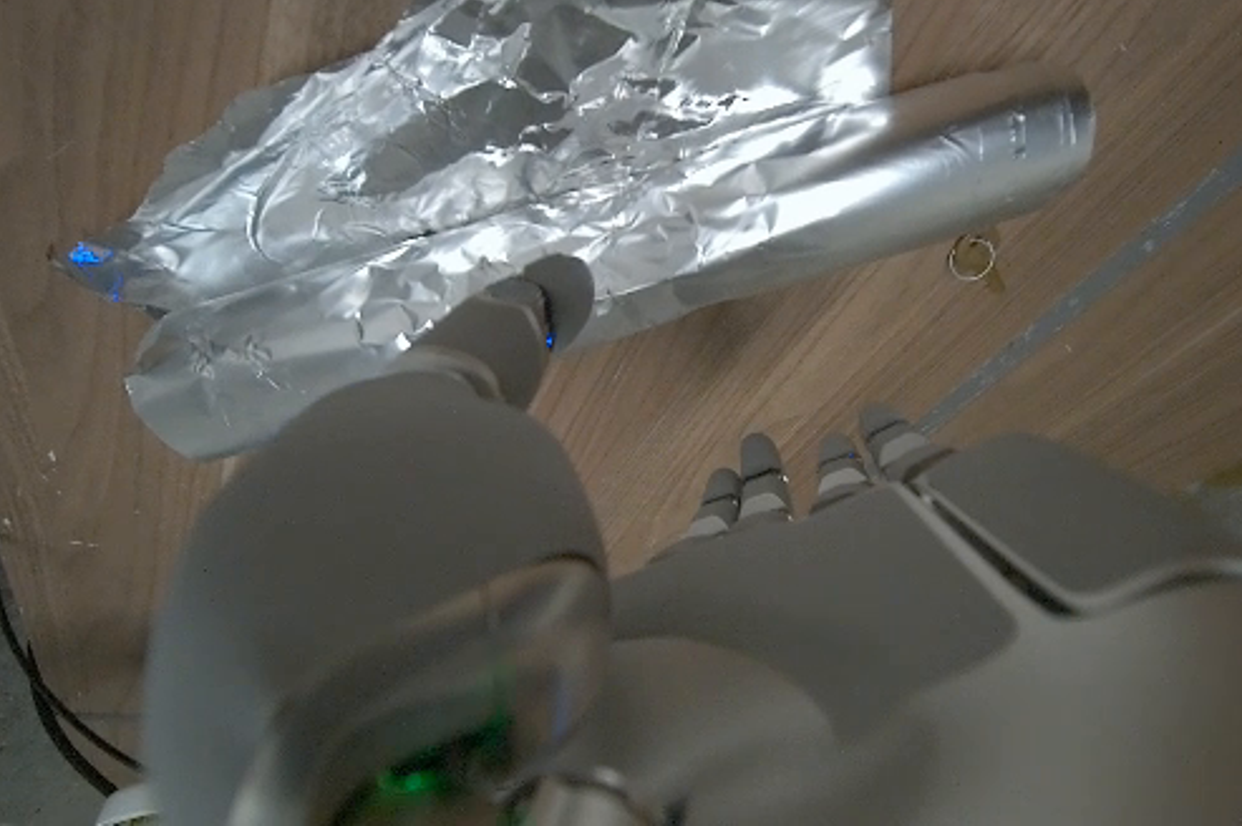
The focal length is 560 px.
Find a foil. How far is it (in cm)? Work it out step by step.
Position in the image: (552, 147)
Edge pixels: (78, 281), (890, 32)
Size in pixels = √((890 − 78)² + (281 − 32)²) = 849 px
Real size ≈ 31.0 cm
Distance from the camera = focal length × real size / size in pixels = 560 × 31.0 / 849 = 20.4 cm
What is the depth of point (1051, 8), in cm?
19.6
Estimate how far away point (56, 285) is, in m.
0.23
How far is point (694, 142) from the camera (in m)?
0.21
